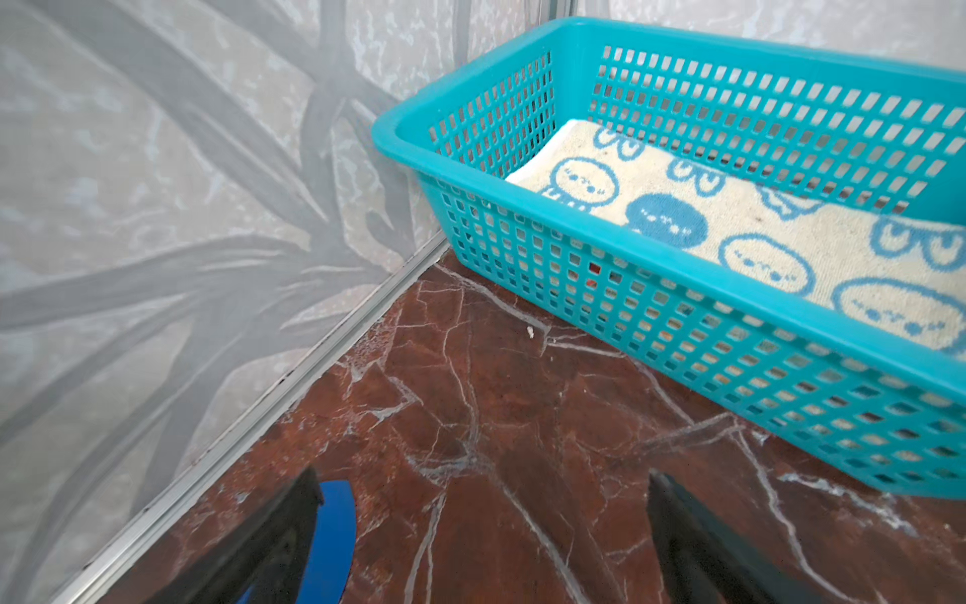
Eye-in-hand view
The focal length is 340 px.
<question>Distance the end effector must still advance to draw level with the teal basket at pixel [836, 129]?
Options: 73.6 cm | 39.1 cm | 138.3 cm | 20.8 cm</question>
<answer>20.8 cm</answer>
<question>In this image, is the towel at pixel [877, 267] less than 20 cm from the tips of the fingers?
Options: Yes | No</question>
<answer>No</answer>
<question>How far do the fingertips need to slide left or right to match up with the teal basket?
Options: right 26.3 cm | left 26.3 cm</question>
<answer>right 26.3 cm</answer>
<question>How far is the teal basket displaced vertically from the end effector's aim, in the end effector frame?
Options: up 8.2 cm | down 8.2 cm</question>
<answer>up 8.2 cm</answer>
